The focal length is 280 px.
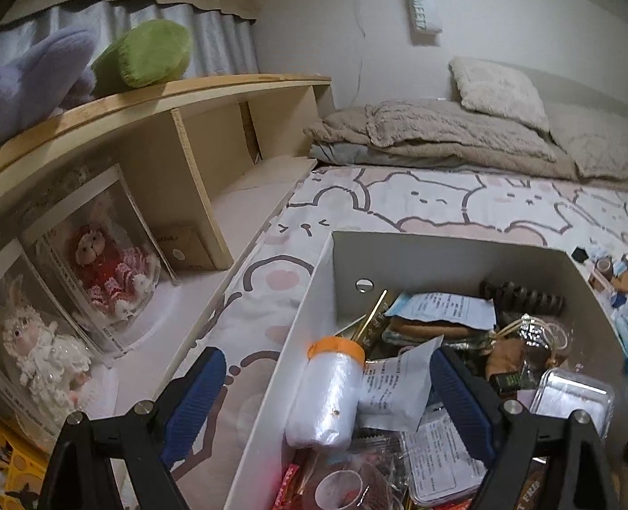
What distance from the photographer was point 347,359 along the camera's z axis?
19.0cm

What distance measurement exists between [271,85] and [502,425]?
66.1 centimetres

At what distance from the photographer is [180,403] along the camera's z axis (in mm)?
72

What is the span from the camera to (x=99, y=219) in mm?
298

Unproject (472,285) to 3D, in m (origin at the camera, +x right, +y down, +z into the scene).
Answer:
(0.168, 0.029, 0.256)

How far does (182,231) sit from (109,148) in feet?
0.563

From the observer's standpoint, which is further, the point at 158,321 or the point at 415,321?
the point at 158,321

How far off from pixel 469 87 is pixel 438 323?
99.9 centimetres

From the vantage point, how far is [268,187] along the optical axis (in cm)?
69.2

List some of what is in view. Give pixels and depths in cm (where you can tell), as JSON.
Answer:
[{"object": "box", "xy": [440, 259], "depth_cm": 25.5}, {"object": "wooden shelf", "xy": [203, 178]}, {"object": "orange cap", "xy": [337, 349], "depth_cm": 19.6}]

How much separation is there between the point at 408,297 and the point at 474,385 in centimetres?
20.0

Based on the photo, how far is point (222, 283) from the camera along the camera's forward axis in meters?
0.381

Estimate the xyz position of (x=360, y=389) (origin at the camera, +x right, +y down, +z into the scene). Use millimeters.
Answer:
(33, 97, 181)

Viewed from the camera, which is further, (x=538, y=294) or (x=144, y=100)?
(x=144, y=100)

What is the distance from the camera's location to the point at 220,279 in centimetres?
38.6

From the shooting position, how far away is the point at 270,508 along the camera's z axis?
10.9 cm

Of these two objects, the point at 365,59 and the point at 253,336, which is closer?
the point at 253,336

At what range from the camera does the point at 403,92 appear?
1.042m
